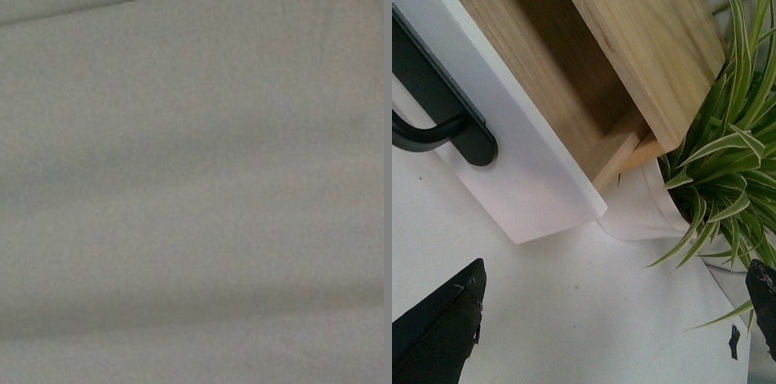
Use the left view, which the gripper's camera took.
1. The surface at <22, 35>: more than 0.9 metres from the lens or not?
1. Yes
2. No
2
